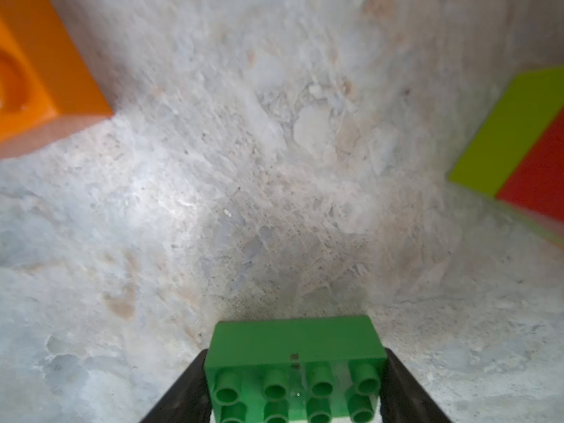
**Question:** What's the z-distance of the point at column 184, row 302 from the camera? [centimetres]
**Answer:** 9.3 centimetres

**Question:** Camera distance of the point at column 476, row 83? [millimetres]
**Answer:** 70 millimetres

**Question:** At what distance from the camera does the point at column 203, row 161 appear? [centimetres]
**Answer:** 7.6 centimetres

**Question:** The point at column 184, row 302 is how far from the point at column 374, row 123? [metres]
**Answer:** 0.091 metres

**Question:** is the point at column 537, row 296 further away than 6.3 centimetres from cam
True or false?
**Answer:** true

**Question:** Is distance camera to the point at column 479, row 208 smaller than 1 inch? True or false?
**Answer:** false

